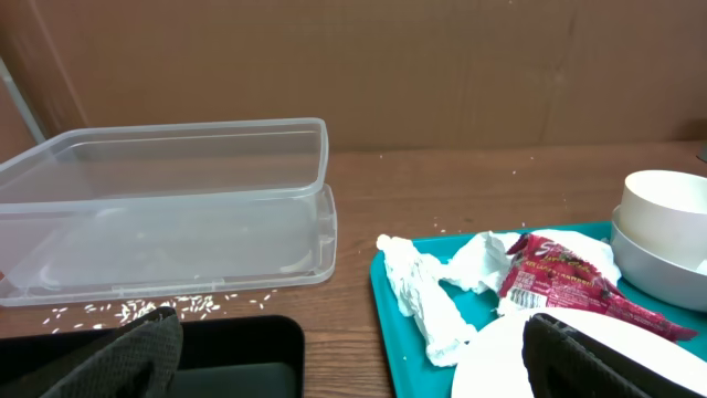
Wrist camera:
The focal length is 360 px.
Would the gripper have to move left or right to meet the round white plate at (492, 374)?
right
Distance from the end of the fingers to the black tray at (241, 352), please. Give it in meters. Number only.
0.204
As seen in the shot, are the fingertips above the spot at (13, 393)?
yes
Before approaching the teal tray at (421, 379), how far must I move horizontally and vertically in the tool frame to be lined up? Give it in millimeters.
48 right; 155 down
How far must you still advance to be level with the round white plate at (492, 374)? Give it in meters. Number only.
0.097
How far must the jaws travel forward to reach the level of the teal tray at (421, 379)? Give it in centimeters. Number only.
10.2
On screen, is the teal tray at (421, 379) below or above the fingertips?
below
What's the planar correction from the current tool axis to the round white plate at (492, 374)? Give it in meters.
0.095 right; 0.144 down
